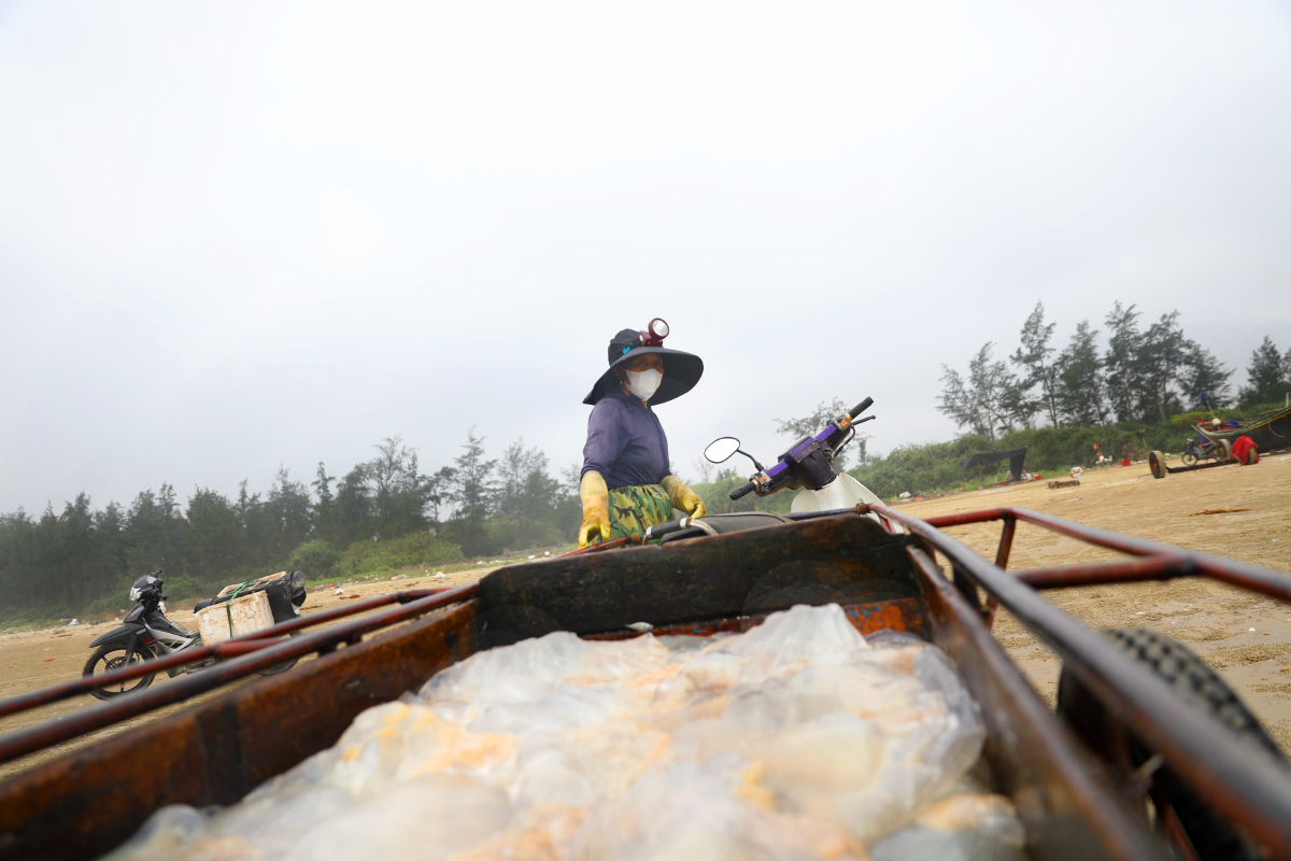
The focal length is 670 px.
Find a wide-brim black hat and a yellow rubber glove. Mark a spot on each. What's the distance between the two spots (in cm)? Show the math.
Wide-brim black hat: pixel (672, 368), depth ≈ 307.0 cm
Yellow rubber glove: pixel (594, 509), depth ≈ 246.1 cm
Offset across the image ≈ 64.9 cm
Depth offset = 307.0 − 246.1 = 60.9 cm
Distance = √(offset across the image² + depth offset²) = √(64.9² + 60.9²) = 89.0 cm
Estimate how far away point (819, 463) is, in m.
2.83
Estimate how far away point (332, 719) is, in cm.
126.6
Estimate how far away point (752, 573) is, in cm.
163.5
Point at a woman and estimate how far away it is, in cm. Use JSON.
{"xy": [633, 438], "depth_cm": 270.6}
